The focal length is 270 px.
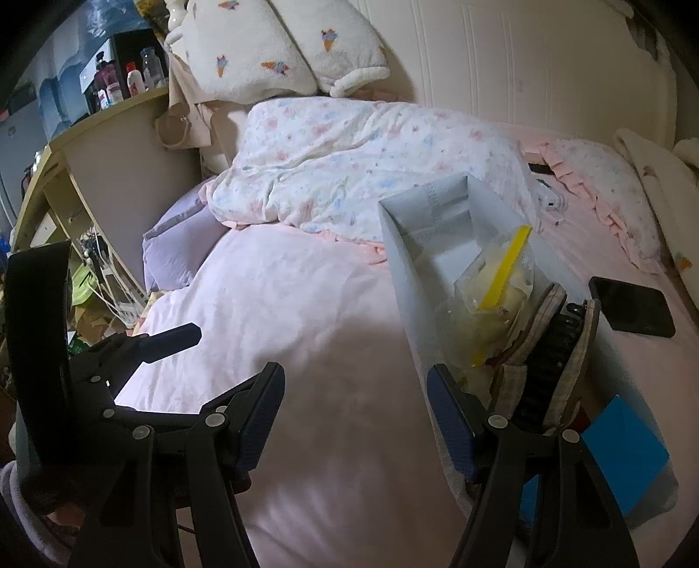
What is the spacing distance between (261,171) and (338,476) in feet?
1.615

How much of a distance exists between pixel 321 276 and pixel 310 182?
0.162 meters

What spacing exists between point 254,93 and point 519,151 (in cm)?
50.8

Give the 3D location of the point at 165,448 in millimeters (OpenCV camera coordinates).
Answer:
(-55, 45, 56)

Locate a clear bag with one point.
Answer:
(494,297)

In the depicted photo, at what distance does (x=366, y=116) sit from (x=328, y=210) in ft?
0.692

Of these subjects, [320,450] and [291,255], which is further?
[291,255]

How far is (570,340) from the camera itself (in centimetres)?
11.1

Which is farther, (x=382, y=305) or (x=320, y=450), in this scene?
(x=382, y=305)

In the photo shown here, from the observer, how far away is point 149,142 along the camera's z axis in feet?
1.376

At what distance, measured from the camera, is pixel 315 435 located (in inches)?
8.25

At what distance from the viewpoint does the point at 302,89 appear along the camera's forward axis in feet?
1.314

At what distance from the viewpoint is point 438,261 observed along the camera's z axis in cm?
28.8

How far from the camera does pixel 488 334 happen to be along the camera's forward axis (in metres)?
0.165

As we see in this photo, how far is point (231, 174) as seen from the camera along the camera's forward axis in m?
0.464

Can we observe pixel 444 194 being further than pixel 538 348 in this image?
Yes

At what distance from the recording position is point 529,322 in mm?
131

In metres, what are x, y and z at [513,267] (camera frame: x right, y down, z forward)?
(0.108, -0.020, 0.157)
